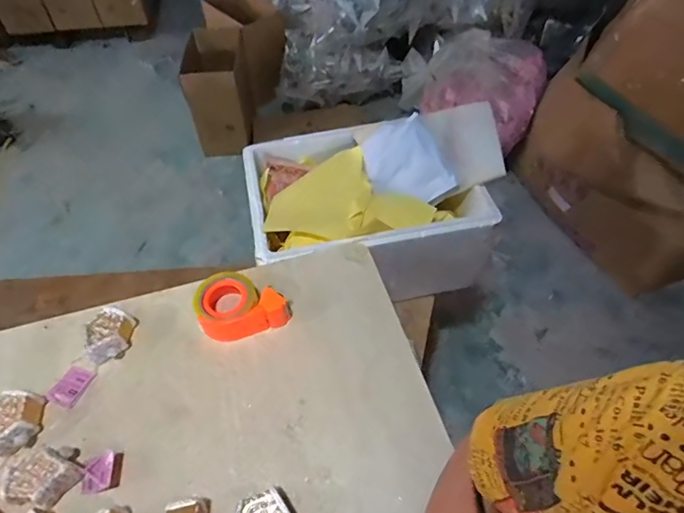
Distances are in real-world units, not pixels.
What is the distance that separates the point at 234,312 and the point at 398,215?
0.476 m

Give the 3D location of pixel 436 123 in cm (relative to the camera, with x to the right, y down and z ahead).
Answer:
(22.2, -31.2, 105.6)

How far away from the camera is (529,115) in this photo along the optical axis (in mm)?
1626

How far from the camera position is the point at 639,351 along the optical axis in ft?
5.071

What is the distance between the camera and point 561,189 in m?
1.566

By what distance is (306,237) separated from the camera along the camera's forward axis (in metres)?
0.890

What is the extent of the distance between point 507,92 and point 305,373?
56.04 inches

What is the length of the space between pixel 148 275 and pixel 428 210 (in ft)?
2.262

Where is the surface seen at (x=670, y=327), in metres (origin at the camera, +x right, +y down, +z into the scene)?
(1.160, 0.251, 1.589)

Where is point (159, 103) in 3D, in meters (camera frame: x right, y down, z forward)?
(-0.891, -0.743, 2.195)

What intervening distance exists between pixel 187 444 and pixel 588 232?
4.846ft

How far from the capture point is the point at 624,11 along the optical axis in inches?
47.87

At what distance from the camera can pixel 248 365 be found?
0.714 m

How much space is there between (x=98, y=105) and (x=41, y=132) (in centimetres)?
27.9

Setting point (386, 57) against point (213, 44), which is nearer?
point (213, 44)

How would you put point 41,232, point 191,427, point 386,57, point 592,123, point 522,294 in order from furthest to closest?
point 386,57 > point 41,232 > point 522,294 > point 592,123 > point 191,427

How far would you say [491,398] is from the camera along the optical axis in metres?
1.439

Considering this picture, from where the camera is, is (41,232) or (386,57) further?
(386,57)

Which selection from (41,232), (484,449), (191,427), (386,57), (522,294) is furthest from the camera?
(386,57)

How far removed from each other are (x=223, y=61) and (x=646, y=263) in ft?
5.940

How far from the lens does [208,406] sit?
0.693m

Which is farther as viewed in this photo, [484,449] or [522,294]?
[522,294]

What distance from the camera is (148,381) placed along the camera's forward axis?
2.333ft
